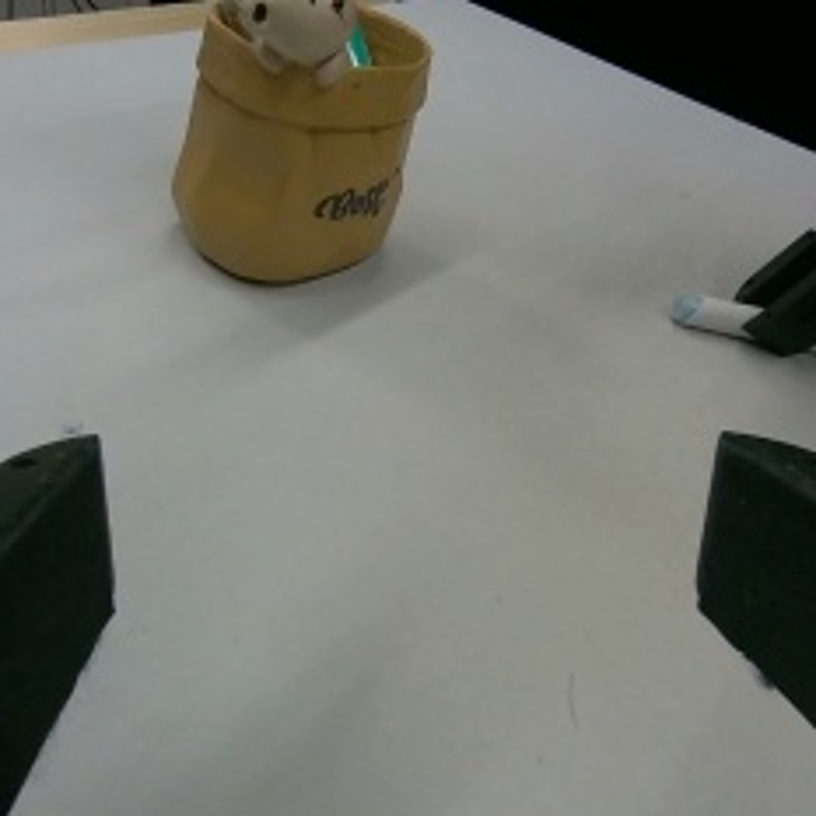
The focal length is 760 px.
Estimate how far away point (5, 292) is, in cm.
24.8
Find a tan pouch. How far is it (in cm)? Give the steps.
Location: (288, 183)
Endpoints: (191, 121), (401, 162)
Span in pixels = √((401 - 191)² + (162 - 121)²) = 214 px
True span ≈ 7.3 cm
Depth = focal length × true span / span in pixels = 760 × 7.3 / 214 = 25.9 cm
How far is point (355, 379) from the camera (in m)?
0.247
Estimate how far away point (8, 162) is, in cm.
30.8
